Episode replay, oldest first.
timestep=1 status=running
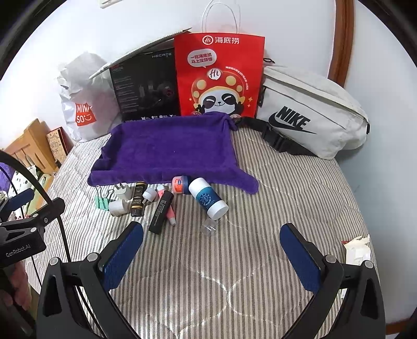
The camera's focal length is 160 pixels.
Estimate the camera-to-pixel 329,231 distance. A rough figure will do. 0.24 metres
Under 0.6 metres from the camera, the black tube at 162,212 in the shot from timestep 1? yes
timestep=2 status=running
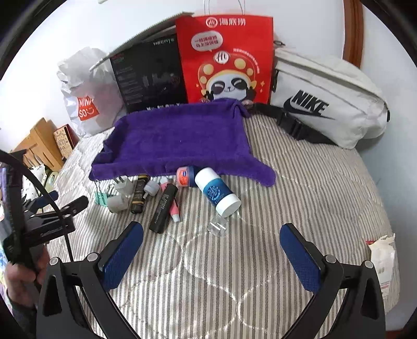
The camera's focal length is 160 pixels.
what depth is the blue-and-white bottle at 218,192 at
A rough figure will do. 0.22 metres
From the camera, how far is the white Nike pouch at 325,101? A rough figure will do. 0.26 metres
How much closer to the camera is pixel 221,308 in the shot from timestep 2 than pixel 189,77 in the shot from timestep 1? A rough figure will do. 0.22 metres
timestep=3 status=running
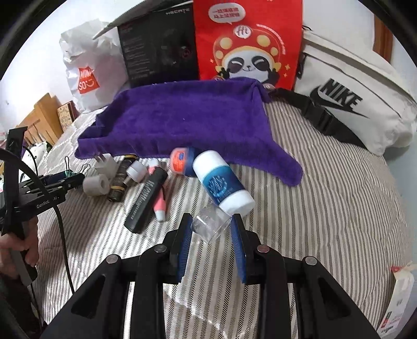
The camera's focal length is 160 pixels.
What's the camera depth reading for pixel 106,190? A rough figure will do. 0.19 metres
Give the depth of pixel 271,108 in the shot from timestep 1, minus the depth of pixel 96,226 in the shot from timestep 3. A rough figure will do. 0.24 metres
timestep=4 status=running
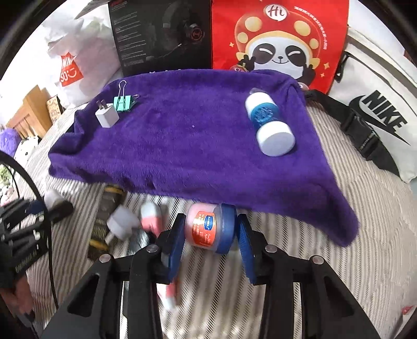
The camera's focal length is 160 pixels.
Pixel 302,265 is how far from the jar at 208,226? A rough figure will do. 0.06 metres
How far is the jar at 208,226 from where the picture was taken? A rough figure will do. 0.10 metres
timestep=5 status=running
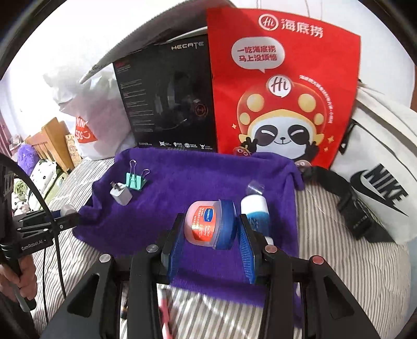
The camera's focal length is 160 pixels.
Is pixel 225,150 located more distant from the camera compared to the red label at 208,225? yes
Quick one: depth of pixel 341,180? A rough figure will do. 0.22 metres
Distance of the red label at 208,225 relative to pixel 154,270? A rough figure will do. 0.05 metres
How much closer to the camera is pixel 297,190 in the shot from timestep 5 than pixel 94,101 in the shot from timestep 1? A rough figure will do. 0.09 metres
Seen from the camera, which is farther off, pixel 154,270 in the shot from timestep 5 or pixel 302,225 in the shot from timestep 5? pixel 302,225 in the shot from timestep 5
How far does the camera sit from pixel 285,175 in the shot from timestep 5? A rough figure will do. 0.23 metres
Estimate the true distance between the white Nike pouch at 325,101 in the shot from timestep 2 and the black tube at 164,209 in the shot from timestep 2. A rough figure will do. 0.40 metres
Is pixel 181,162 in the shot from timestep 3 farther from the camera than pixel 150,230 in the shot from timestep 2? no
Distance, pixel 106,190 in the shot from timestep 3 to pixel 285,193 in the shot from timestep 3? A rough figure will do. 0.24 metres
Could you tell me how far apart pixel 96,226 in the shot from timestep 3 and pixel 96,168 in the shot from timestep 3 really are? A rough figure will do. 0.08 metres
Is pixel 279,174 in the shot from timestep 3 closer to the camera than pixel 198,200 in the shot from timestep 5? yes
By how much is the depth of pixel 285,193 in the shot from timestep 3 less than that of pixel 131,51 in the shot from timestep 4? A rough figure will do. 0.05 metres
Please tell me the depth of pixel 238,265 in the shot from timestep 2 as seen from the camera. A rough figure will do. 0.18 metres
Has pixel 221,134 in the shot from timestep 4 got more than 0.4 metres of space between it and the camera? no
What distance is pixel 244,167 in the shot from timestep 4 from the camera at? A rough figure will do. 0.15 metres
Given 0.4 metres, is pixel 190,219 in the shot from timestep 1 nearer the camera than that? yes
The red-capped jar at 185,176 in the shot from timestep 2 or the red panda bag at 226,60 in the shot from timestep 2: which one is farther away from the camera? the red panda bag
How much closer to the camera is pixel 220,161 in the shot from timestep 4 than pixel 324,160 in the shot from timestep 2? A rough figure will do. 0.13 metres
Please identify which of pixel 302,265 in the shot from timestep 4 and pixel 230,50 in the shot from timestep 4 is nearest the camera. pixel 302,265 in the shot from timestep 4
